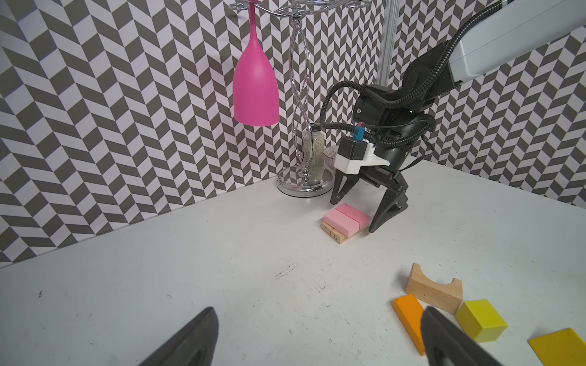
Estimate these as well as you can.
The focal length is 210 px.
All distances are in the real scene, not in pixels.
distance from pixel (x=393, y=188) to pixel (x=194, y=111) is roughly 429 mm
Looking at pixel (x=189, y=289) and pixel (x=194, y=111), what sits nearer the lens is pixel (x=189, y=289).
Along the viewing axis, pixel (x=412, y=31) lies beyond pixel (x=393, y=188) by 323 mm.
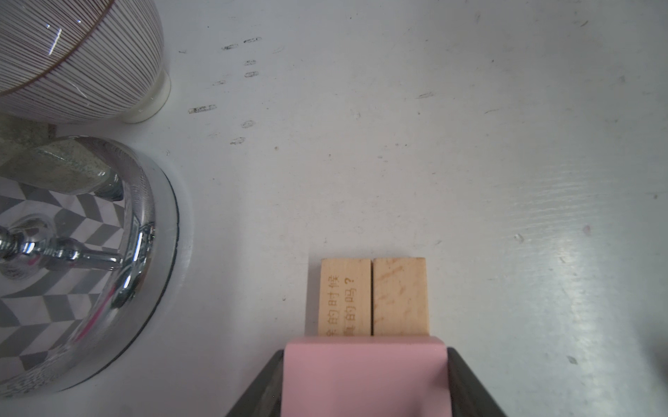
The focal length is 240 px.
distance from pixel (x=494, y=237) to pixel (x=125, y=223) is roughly 209 mm
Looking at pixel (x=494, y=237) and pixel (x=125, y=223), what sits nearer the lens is pixel (x=494, y=237).
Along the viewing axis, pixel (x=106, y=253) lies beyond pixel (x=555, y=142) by 28 mm.
